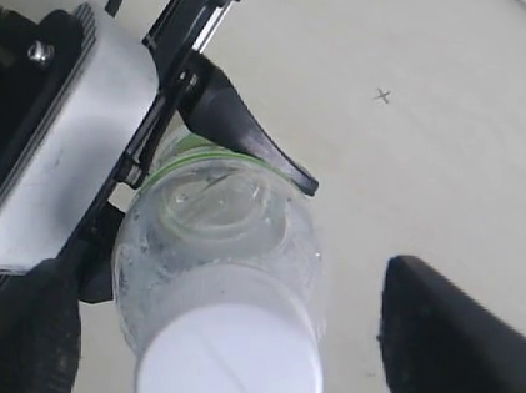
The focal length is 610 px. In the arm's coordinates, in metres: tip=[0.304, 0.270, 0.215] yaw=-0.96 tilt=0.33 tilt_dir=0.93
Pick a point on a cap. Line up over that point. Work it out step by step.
Cap: at (228, 373)
Going straight down, the gripper lands at: (238, 282)
Error right in the image: about -0.002 m
Error up in the image: about -0.018 m
Image right, in the arm's axes = (cos(yaw), sin(yaw)) = (cos(-0.96), sin(-0.96)) = (0.574, -0.819)
Image up, in the arm's axes = (-sin(yaw), cos(yaw)) = (0.819, 0.574)
Move = error right * image right + error up * image up = -0.002 * (0.574, -0.819) + (-0.018) * (0.819, 0.574) = (-0.016, -0.009) m
New position = tip + move = (0.304, 0.270) + (-0.016, -0.009) = (0.288, 0.261) m
Distance to move = sqrt((-0.016)^2 + (-0.009)^2) = 0.018 m
Already lined up (within 0.02 m)? 0.018 < 0.02, so yes
